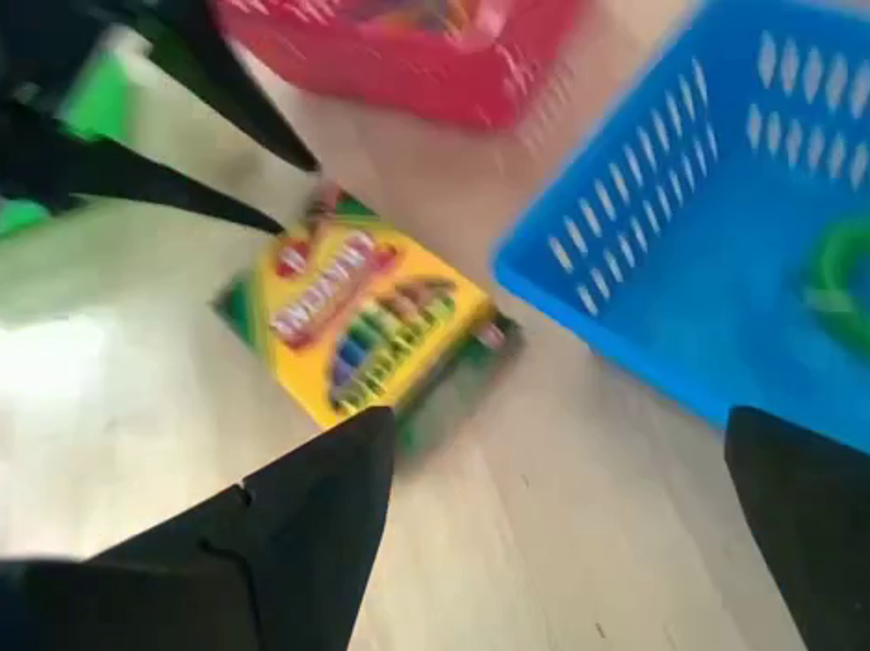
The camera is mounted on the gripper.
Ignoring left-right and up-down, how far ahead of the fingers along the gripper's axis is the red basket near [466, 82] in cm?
roughly 14.3 cm

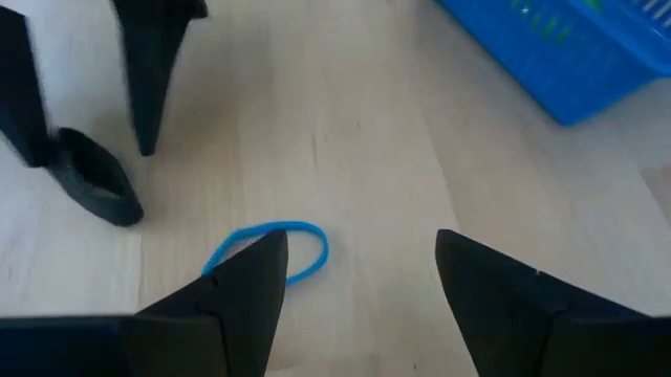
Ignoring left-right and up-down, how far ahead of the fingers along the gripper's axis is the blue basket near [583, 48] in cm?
roughly 4.9 cm

